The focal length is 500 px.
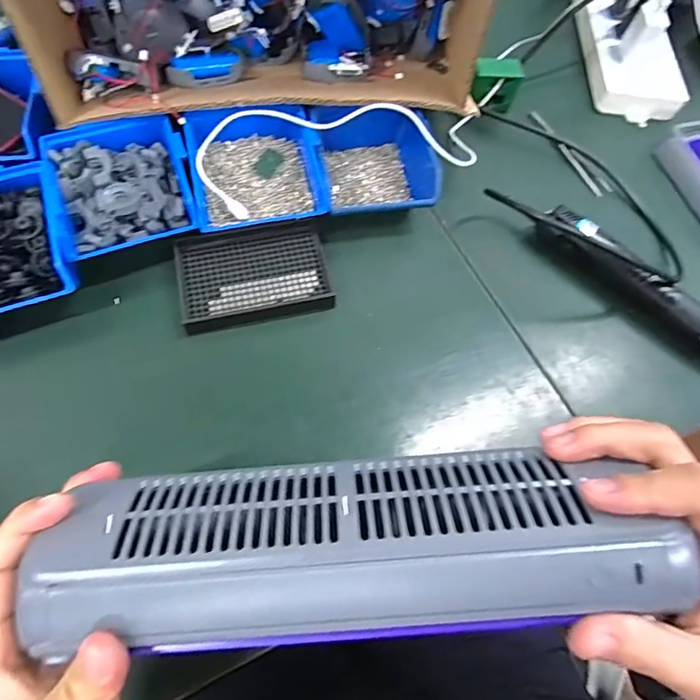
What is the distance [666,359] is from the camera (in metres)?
0.47

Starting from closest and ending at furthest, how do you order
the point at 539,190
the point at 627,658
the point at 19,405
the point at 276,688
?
the point at 627,658 < the point at 19,405 < the point at 276,688 < the point at 539,190

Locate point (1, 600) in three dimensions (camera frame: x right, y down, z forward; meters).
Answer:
(-0.165, 0.116, 0.241)

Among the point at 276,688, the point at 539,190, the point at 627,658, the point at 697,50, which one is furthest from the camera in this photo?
the point at 697,50

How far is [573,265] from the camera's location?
494 mm

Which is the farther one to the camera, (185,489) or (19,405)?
(19,405)

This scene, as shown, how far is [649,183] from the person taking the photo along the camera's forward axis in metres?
0.58

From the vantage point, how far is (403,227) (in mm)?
504

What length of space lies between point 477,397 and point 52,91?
462 mm

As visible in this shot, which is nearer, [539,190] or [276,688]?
[276,688]

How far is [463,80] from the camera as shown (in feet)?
1.54

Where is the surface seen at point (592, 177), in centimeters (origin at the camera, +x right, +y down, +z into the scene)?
(27.0, -19.7, 54.9)

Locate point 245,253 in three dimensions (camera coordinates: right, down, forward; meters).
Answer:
(-0.102, -0.095, 0.462)

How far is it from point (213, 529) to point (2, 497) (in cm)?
27.4

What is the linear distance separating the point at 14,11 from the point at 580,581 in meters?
0.53

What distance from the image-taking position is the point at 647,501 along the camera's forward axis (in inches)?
9.31

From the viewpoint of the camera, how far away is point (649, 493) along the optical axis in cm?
23.6

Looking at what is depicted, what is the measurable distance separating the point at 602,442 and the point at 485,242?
0.931 feet

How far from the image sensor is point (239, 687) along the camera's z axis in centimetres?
45.5

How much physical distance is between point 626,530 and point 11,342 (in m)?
0.47

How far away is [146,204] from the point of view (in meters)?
0.44

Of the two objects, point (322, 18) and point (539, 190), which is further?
point (539, 190)

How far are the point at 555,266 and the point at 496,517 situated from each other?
1.096 ft
